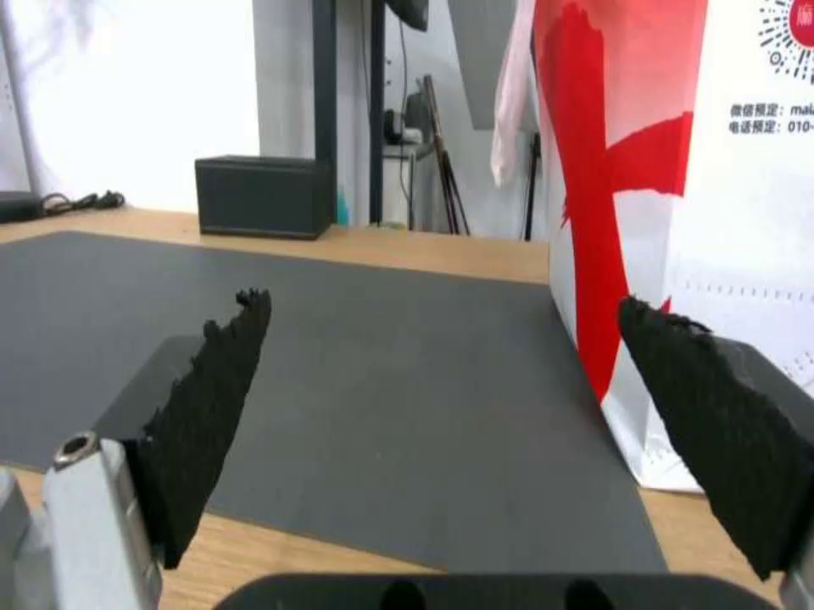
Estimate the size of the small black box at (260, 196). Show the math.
Physical size ≈ 22.8 cm
Edge pixels: (198, 193), (334, 200)
Size in pixels = sqrt((334 - 198)^2 + (200 - 193)^2) = 136 px
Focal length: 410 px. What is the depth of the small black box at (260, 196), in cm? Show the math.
Distance = focal length * physical size / size in pixels = 410 * 22.8 / 136 = 68.7 cm
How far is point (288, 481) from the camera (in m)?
0.252
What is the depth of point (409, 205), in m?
1.965
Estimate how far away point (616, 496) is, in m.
0.240
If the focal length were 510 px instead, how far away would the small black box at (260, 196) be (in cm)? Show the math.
Distance = focal length * physical size / size in pixels = 510 * 22.8 / 136 = 85.5 cm
